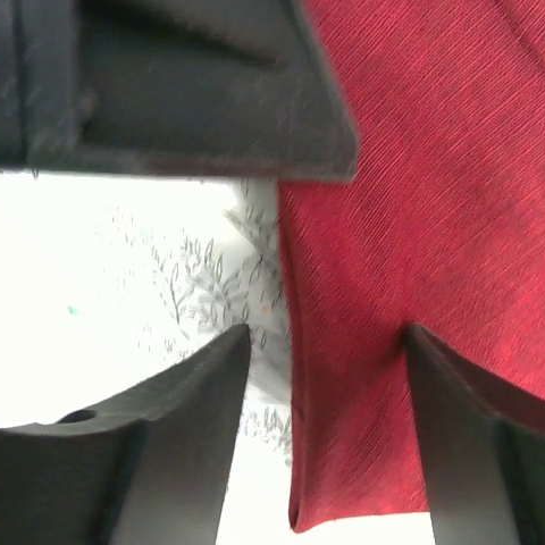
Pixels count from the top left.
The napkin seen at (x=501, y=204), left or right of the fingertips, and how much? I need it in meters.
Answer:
About 0.054 meters to the right, I think.
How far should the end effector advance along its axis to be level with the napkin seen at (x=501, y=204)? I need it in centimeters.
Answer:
About 2.5 centimeters along the axis.
